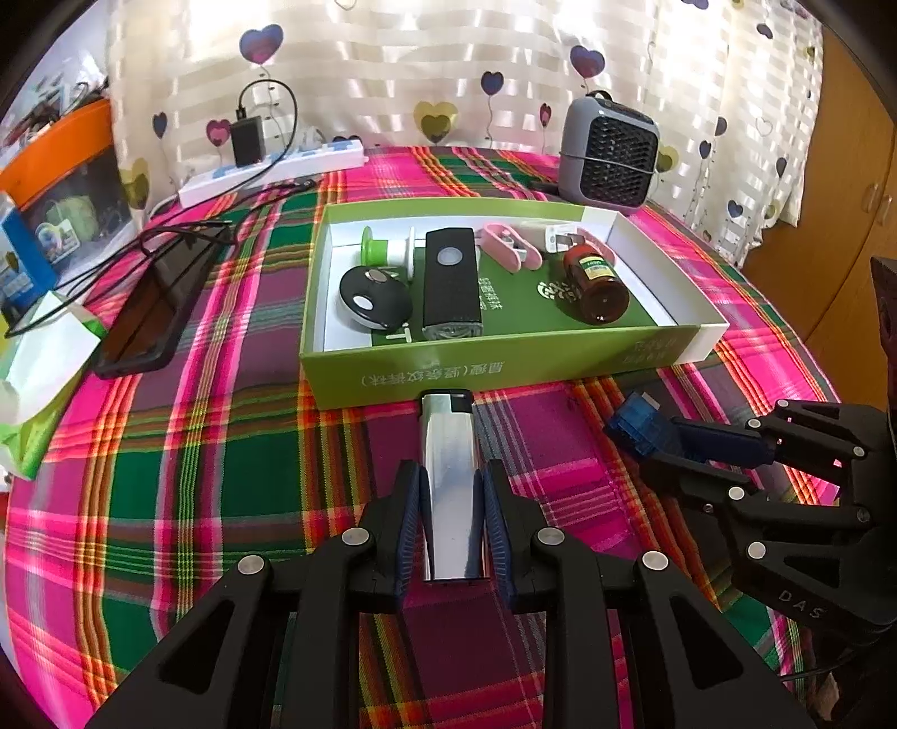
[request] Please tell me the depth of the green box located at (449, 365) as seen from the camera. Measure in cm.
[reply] The green box located at (449, 365) sits about 13.7 centimeters away.
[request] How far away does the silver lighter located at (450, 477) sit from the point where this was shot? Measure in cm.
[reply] I'd estimate 11.8 centimeters.
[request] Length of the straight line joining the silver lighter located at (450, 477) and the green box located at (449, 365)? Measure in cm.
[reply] Approximately 4.4 centimeters.
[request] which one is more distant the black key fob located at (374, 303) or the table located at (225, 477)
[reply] The black key fob sits farther back.
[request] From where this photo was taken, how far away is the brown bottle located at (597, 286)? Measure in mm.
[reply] Close to 173 millimeters.
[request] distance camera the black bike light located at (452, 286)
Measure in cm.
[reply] Its depth is about 16.0 centimeters.
